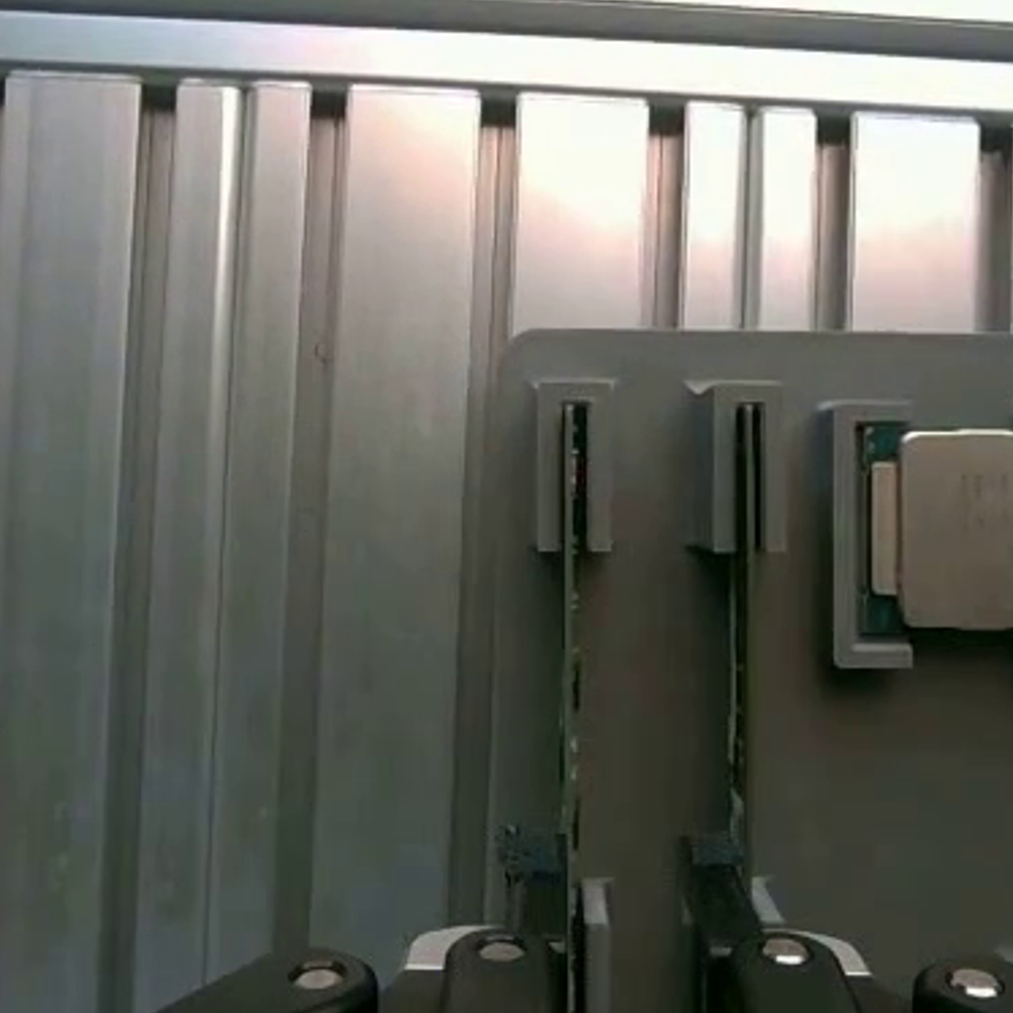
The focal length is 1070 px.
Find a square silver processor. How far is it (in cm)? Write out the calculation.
Pixel: (984, 495)
Endpoints: (984, 430), (984, 628)
Apparent size = 628 − 430 = 198 px
True size ≈ 4.3 cm
Depth = focal length × true size / apparent size = 1070 × 4.3 / 198 = 23.2 cm
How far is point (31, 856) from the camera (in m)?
0.241
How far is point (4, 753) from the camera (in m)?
0.242
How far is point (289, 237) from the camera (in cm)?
24.9
